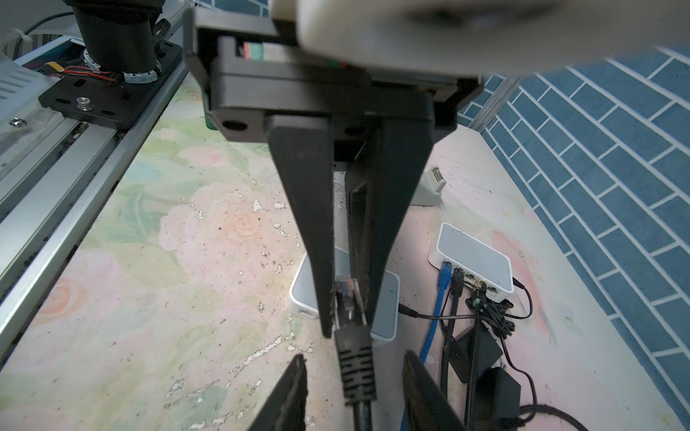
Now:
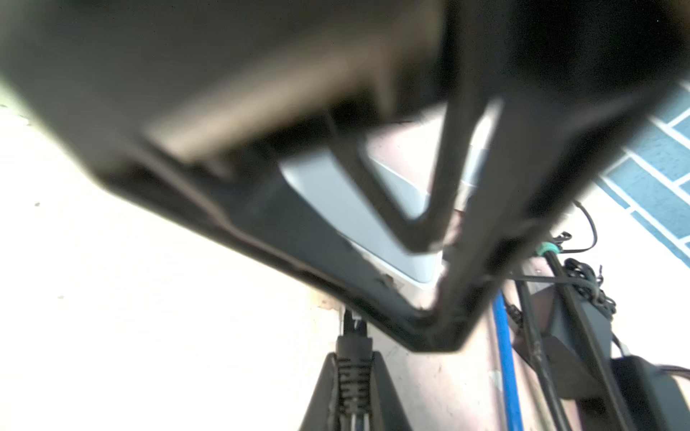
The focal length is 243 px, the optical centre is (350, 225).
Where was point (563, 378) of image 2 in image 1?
[463, 369]
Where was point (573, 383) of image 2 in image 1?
[467, 372]
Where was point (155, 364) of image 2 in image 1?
[289, 288]
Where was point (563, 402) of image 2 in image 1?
[464, 386]
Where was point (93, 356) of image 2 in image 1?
[273, 278]
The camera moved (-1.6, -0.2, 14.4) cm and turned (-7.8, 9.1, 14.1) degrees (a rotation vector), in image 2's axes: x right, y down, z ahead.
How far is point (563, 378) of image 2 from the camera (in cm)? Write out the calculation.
Same point in image 1: (463, 369)
Lens distortion: small, but non-square pixels can throw off triangulation
Estimated depth ≈ 12.6 cm
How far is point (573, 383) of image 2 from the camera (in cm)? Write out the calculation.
Same point in image 1: (467, 372)
Lens distortion: small, but non-square pixels can throw off triangulation
Estimated depth ≈ 12.3 cm
